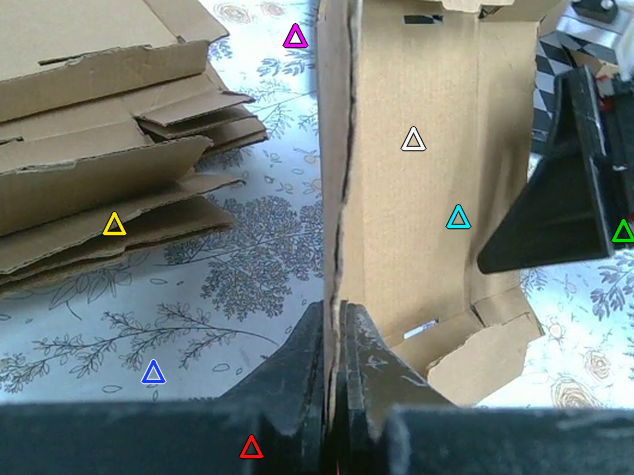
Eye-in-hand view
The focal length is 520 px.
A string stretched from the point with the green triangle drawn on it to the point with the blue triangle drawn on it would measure 10.0 in.
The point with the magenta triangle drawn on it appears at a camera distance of 18.4 in.
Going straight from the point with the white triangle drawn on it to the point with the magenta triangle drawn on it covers 10.6 in.
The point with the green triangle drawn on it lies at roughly 10.5 in from the camera.
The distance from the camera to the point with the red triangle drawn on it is 1.3 in.
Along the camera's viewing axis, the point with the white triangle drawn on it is 9.6 in out.
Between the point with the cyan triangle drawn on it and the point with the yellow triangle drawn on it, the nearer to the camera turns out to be the point with the yellow triangle drawn on it.
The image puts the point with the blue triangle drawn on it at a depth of 10.0 in.
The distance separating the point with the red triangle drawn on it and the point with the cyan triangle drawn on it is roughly 10.3 in.
